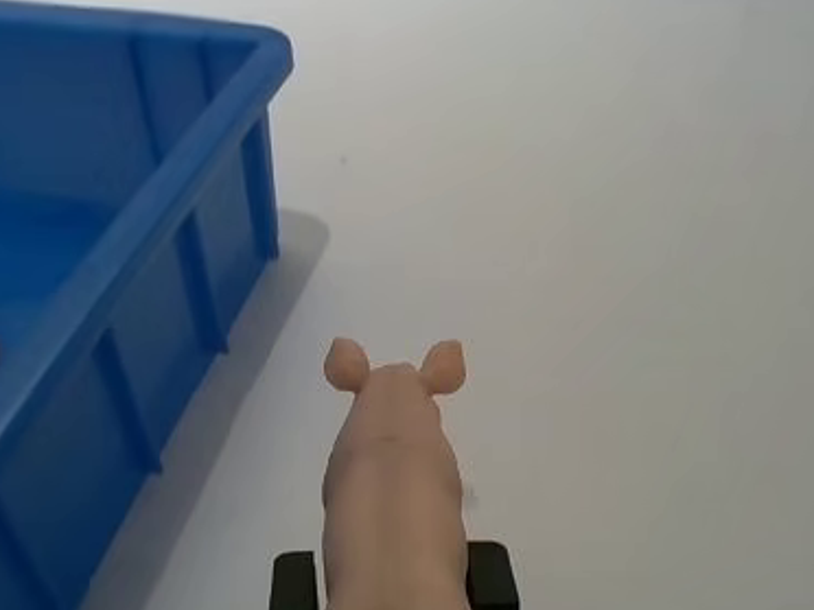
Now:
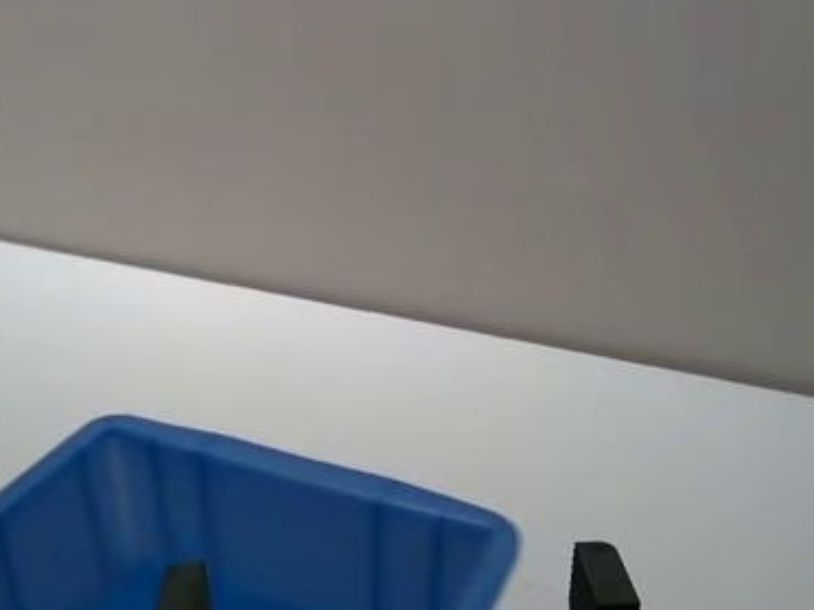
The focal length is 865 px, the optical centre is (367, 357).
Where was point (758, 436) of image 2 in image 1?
[590, 10]
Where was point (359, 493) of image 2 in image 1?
[111, 28]
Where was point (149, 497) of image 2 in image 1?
out of view
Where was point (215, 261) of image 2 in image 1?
out of view
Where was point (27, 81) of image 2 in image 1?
out of view
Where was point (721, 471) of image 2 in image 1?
[548, 43]
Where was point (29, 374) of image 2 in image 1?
out of view
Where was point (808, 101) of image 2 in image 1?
out of view
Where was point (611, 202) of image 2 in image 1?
out of view
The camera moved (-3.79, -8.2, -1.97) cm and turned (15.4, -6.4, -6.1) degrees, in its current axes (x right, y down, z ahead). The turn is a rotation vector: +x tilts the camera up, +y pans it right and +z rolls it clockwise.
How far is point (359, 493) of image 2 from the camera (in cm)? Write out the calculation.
Match in image 1: (111, 28)
Lens distortion: small
Corrected for the turn = (111, 28) rotated by (-15.4, 6.4, 6.1) degrees = (247, 261)
Disparity in y = 261 - 493 = -232 px
Pixels from centre = 261 - 357 = -96 px
Depth = (focal length × move down - pixels from centre × move ahead) / disparity = (865 × (-8.2) - (-96) × (-1.97)) / (-232) = (-7093 - 189.12) / (-232) = -7282.12 / (-232) = 31.4 cm
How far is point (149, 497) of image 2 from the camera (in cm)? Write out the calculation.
Match in image 1: out of view, so can't triangulate
Depth ≈ 35.5 cm
